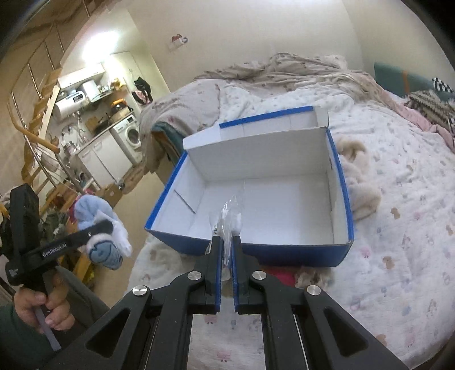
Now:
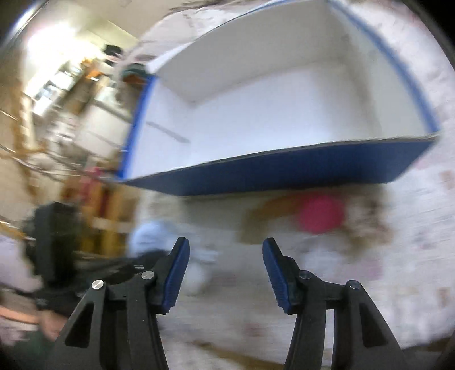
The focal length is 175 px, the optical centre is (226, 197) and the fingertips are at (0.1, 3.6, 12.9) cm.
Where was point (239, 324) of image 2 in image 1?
[214, 350]
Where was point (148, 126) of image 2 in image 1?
[173, 193]
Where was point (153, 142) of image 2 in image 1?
[174, 207]
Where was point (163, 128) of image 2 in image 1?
[181, 198]
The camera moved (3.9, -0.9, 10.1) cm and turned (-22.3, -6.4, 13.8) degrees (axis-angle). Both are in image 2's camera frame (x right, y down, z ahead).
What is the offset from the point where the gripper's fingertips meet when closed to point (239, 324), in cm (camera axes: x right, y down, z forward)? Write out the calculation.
In image 1: (214, 350)
Lens distortion: too large to triangulate
Depth by eye ≈ 17.7 cm
Right of the camera ≈ 1.7 cm
Down from the camera ≈ 15.8 cm
Offset = (right, down, depth) − fingertips = (1.7, 15.8, 17.7) − (0.1, 3.6, 12.9) = (1.6, 12.2, 4.8) cm
Between the fingers? no
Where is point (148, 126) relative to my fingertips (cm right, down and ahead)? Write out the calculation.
In image 1: (173, 193)
Lens distortion: too large to triangulate
Depth by eye ≈ 25.1 cm
Right of the camera ≈ -12.9 cm
Down from the camera ≈ -11.7 cm
Offset = (right, down, depth) − fingertips = (-12.9, -11.7, 25.1) − (0.1, 3.6, 12.9) = (-13.0, -15.3, 12.2) cm
Between the fingers? no
